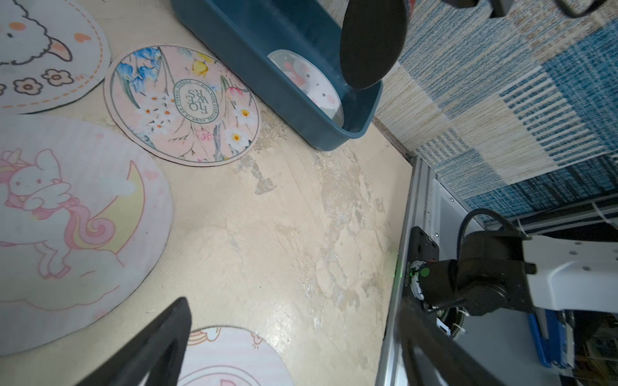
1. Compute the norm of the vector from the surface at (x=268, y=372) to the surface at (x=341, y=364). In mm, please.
The distance from the surface at (x=268, y=372) to the surface at (x=341, y=364) is 92 millimeters.
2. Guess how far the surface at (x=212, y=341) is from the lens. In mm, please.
Measured from the camera, the surface at (x=212, y=341) is 194 millimeters away.
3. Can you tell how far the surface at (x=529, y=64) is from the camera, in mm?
The depth at the surface at (x=529, y=64) is 357 millimeters.
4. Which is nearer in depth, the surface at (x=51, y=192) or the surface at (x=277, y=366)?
Between the surface at (x=277, y=366) and the surface at (x=51, y=192), the nearer to the camera turns out to be the surface at (x=51, y=192).
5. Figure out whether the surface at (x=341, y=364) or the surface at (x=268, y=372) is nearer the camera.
Between the surface at (x=341, y=364) and the surface at (x=268, y=372), the nearer to the camera turns out to be the surface at (x=268, y=372).
